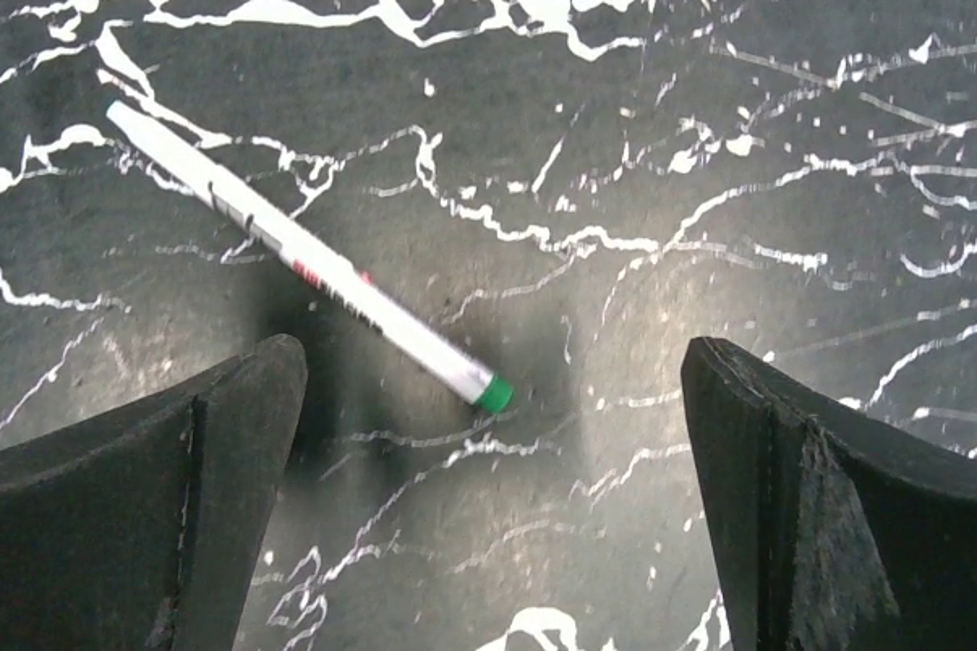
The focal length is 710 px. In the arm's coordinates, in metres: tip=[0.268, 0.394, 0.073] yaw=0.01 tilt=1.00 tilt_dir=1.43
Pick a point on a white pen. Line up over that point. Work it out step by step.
White pen: pixel (222, 190)
Where the gripper would land: (456, 349)
Error right in the image ~ -0.062 m
Error up in the image ~ 0.042 m
Image right, in the arm's axes = (cos(yaw), sin(yaw)) = (cos(0.01), sin(0.01)) = (1.000, 0.010)
Image up, in the arm's axes = (-sin(yaw), cos(yaw)) = (-0.010, 1.000)
Move = error right * image right + error up * image up = -0.062 * (1.000, 0.010) + 0.042 * (-0.010, 1.000) = (-0.062, 0.041) m
Target = tip + move = (0.268, 0.394) + (-0.062, 0.041) = (0.206, 0.435) m
Length of the move = sqrt((-0.062)**2 + 0.041**2) = 0.074 m
Lined up to begin with (within 0.02 m)? 0.074 >= 0.02, so no
